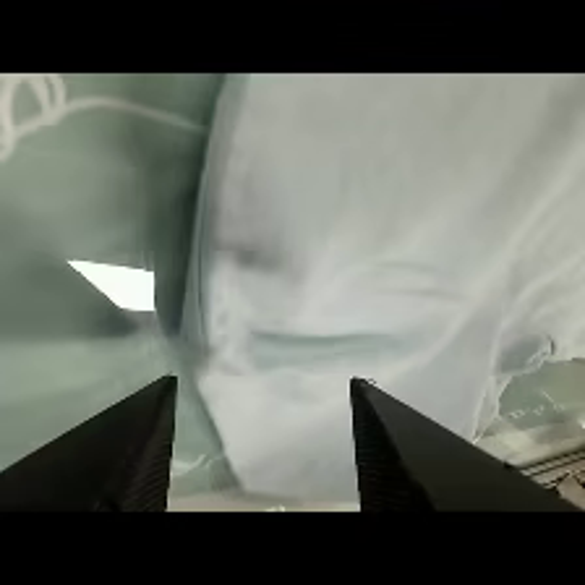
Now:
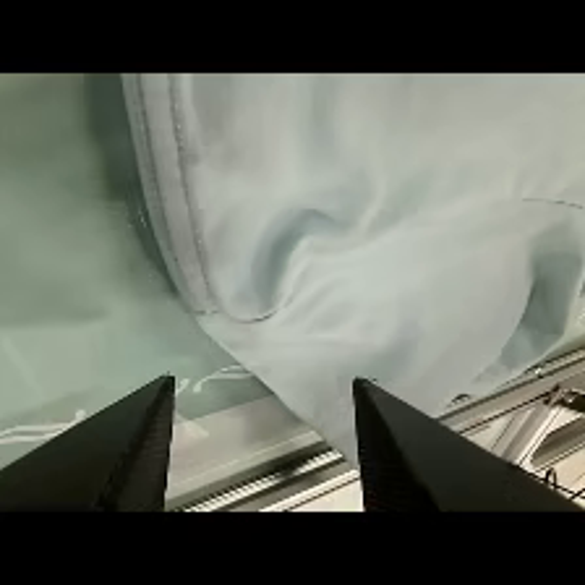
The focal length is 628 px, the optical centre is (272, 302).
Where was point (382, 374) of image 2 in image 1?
[344, 472]
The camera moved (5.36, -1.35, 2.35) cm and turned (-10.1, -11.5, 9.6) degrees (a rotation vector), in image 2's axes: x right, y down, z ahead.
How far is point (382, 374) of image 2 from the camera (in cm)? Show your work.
In image 1: (344, 472)
Lens distortion: small
Corrected for the turn = (344, 472) rotated by (10.1, 11.5, -9.6) degrees = (491, 338)
Disparity in x = 491 − 382 = 109 px
Pixels from centre = 491 − 272 = 219 px
Depth = (focal length × move right − pixels from centre × move ahead) / disparity = (628 × 5.36 − 219 × 2.35) / 109 = (3366.08 − 514.65) / 109 = 2851.43 / 109 = 26.2 cm
